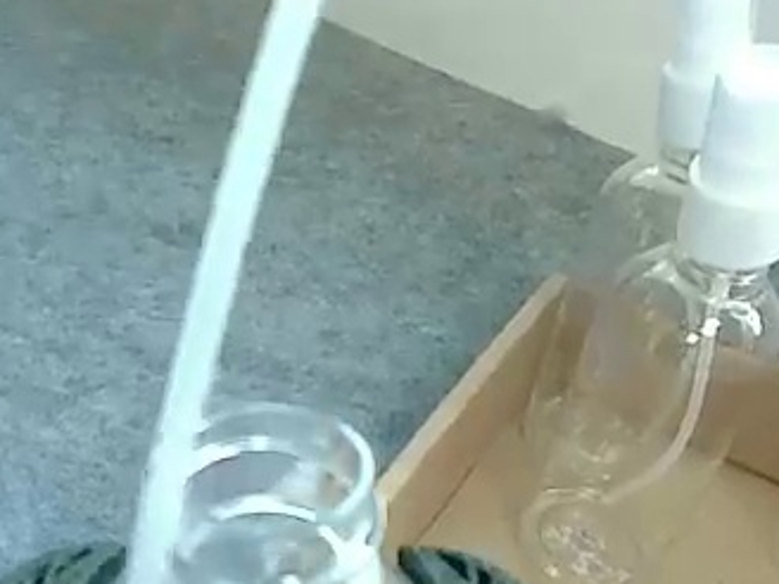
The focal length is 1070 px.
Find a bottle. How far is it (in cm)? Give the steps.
Location: (687, 326)
Edges: (612, 279), (769, 363)
Span in pixels = √((769 − 612)² + (363 − 279)²) = 178 px
True span ≈ 3.9 cm
Distance = focal length × true span ÷ span in pixels = 1070 × 3.9 ÷ 178 = 23.4 cm
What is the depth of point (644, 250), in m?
0.274
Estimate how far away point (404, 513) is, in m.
0.264
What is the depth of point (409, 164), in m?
0.453
